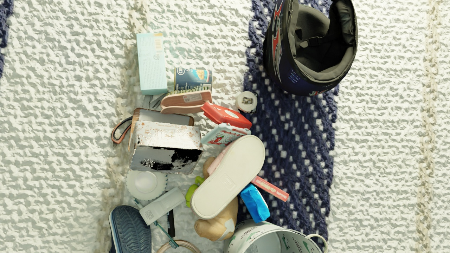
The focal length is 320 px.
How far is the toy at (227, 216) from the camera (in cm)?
89.9
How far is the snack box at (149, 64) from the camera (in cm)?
93.0
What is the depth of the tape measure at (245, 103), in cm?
98.4
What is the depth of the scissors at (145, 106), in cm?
93.7
